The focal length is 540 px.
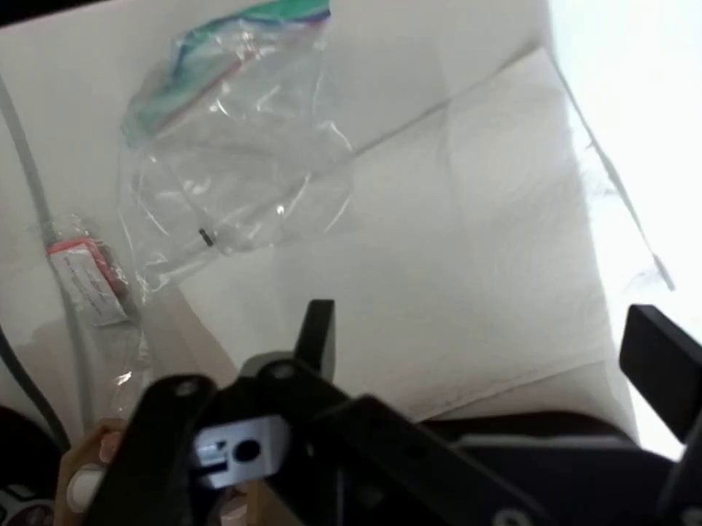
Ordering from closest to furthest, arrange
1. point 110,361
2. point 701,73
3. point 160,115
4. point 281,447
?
1. point 281,447
2. point 701,73
3. point 160,115
4. point 110,361

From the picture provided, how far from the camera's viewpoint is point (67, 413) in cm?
47.8

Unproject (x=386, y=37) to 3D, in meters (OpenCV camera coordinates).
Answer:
(0.019, -0.121, 0.286)

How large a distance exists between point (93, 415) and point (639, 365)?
1.488 feet

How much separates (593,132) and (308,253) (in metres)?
0.183

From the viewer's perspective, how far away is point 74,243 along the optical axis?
1.294 feet

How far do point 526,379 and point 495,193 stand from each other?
12.9 cm

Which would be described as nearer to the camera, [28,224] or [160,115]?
[160,115]

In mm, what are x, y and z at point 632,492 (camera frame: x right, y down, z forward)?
(45, 36, 83)

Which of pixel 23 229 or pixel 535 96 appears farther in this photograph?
pixel 23 229

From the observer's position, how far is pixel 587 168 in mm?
286

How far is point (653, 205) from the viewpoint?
0.286 meters

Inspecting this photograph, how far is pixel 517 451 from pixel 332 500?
35 millimetres

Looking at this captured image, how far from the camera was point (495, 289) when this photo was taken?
329mm

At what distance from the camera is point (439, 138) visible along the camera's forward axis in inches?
11.83

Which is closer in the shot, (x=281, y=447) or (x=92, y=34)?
(x=281, y=447)

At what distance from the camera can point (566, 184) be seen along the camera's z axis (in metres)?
0.292

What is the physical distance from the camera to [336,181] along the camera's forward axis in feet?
1.072

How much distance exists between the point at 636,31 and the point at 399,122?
125 millimetres

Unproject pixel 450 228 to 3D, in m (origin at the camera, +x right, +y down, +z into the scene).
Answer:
(0.060, -0.021, 0.320)

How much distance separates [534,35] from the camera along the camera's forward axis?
0.267 meters

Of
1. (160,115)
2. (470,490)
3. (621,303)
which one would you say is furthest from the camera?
(160,115)

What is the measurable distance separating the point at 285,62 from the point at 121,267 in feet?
0.658
